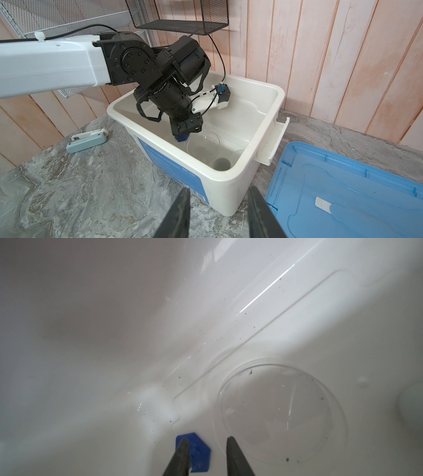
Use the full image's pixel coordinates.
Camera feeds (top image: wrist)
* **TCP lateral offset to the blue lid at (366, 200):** right 0.290 meters
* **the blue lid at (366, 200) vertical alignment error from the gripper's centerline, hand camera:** down 0.220 meters
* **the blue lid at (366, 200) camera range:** 0.324 meters
